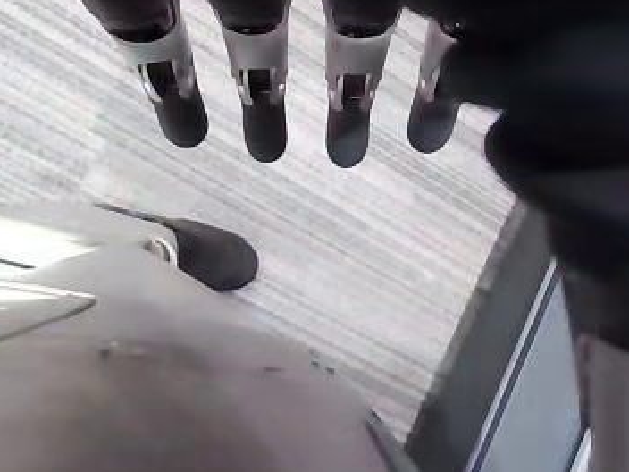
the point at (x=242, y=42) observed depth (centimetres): 14.6
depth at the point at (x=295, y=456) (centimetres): 8.5
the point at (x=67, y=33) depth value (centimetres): 54.3
